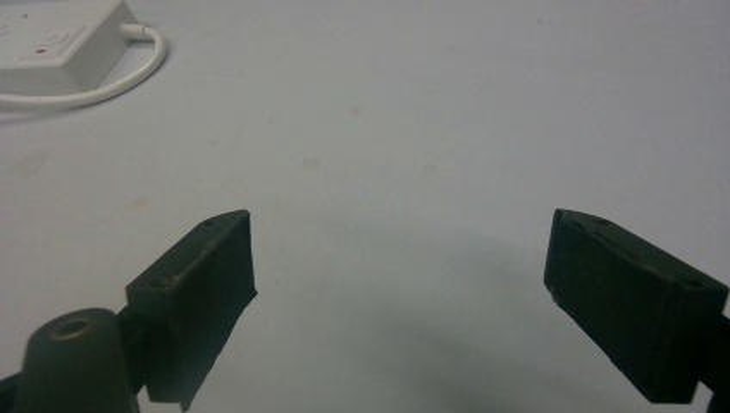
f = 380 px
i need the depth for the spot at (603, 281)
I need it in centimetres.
7.7 cm
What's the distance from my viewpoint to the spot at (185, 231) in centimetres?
16.9 cm
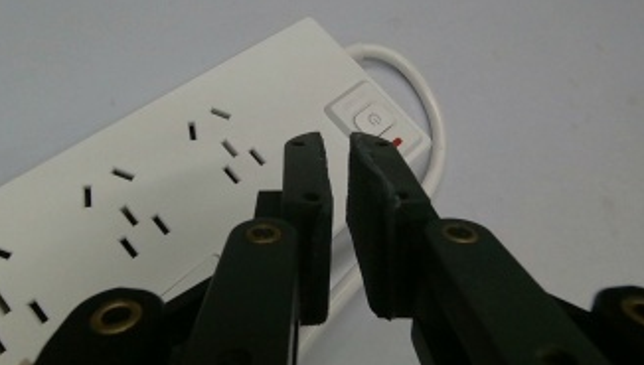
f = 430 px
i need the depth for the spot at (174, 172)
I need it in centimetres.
15.5 cm
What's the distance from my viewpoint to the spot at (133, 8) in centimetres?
20.4 cm
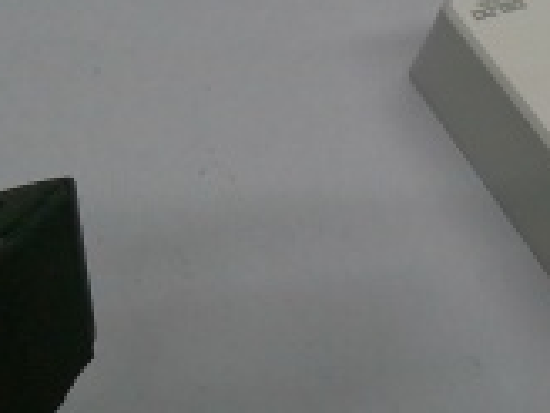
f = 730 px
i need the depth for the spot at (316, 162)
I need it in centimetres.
16.0 cm
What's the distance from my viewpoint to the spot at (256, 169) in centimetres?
15.7 cm
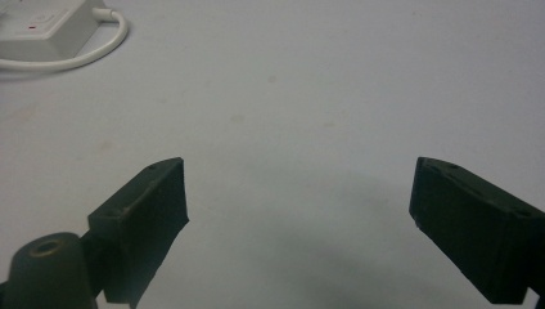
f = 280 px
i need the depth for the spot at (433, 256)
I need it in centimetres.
11.9 cm
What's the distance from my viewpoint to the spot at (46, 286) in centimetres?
4.8 cm
